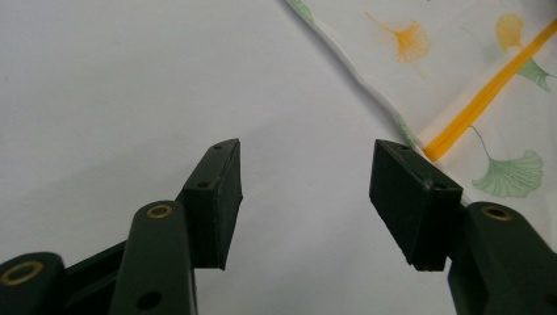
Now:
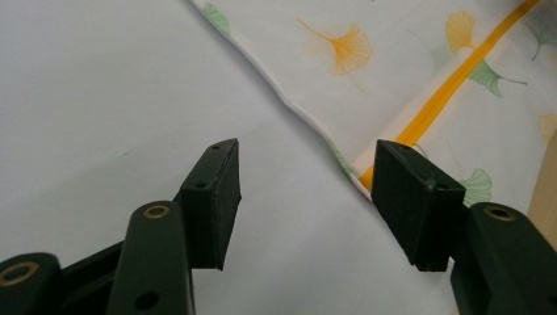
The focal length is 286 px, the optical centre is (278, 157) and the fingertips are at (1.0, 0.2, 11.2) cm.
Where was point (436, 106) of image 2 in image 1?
[488, 96]
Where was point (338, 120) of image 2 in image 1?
[404, 99]
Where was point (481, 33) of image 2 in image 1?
[529, 34]
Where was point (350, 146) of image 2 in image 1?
[415, 121]
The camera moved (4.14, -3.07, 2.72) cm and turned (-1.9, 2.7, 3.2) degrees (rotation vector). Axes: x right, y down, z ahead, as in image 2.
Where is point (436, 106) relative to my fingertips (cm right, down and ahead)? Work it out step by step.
In image 1: (488, 96)
Lens distortion: small
Without the rotation = (488, 96) rotated by (1.9, -2.7, -3.2) degrees = (466, 77)
Shift in x = 466 − 436 = 30 px
Pixels from centre = 466 − 278 = 188 px
Depth = (focal length × move right − pixels from centre × move ahead) ÷ shift = (286 × 4.14 − 188 × 2.72) ÷ 30 = (1184.04 − 511.36) ÷ 30 = 672.68 ÷ 30 = 22.4 cm
Right of the camera = (x − centre x) × depth ÷ focal length = (436 − 278) × 22.4 ÷ 286 = 12.4 cm
Down from the camera = (y − centre y) × depth ÷ focal length = (106 − 157) × 22.4 ÷ 286 = -4.0 cm
Offset = (right, down, depth) − fingertips = (12.4, -4.0, 22.4) − (1.0, 0.2, 11.2) = (11.4, -4.2, 11.2) cm
Is that point where the fingertips would close? no
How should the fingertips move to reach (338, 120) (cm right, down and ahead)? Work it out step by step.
In image 1: (404, 99)
Lens distortion: small
Without the rotation = (404, 99) rotated by (1.9, -2.7, -3.2) degrees = (385, 84)
Shift in x = 385 − 338 = 47 px
Pixels from centre = 385 − 278 = 107 px
Depth = (focal length × move right − pixels from centre × move ahead) ÷ shift = (286 × 4.14 − 107 × 2.72) ÷ 47 = (1184.04 − 291.04) ÷ 47 = 893 ÷ 47 = 19.0 cm
Right of the camera = (x − centre x) × depth ÷ focal length = (338 − 278) × 19.0 ÷ 286 = 4.0 cm
Down from the camera = (y − centre y) × depth ÷ focal length = (120 − 157) × 19.0 ÷ 286 = -2.5 cm
Offset = (right, down, depth) − fingertips = (4.0, -2.5, 19.0) − (1.0, 0.2, 11.2) = (3.0, -2.7, 7.8) cm
Is that point where the fingertips would close? no
